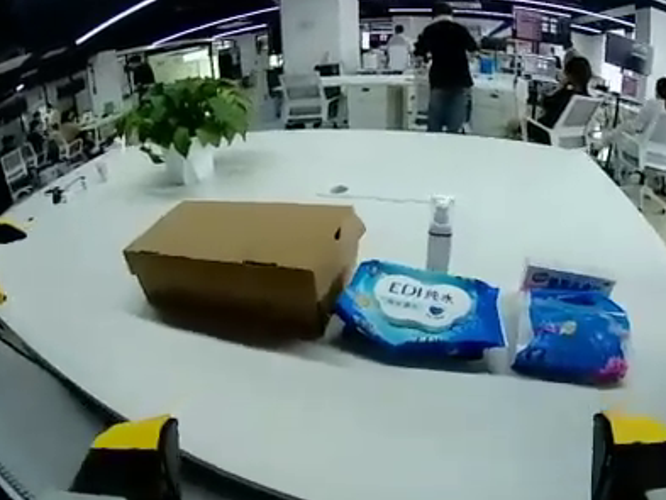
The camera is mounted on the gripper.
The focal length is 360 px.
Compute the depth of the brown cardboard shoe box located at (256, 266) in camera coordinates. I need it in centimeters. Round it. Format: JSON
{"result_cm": 36}
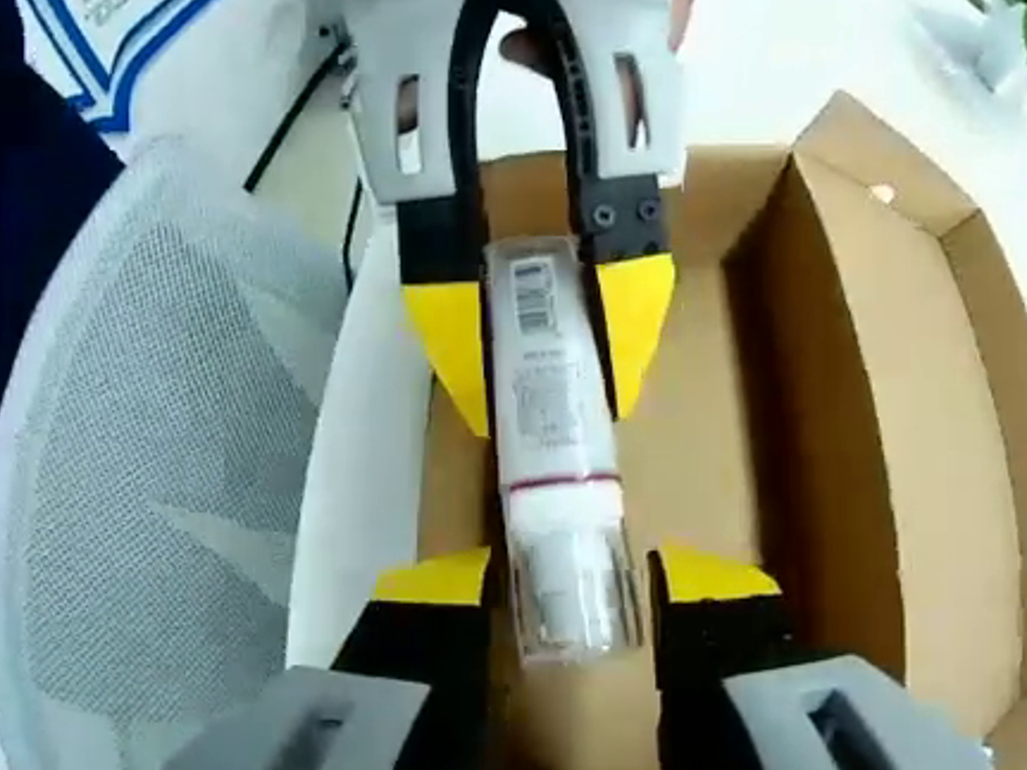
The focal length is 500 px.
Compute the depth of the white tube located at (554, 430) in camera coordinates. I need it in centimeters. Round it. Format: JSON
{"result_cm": 12}
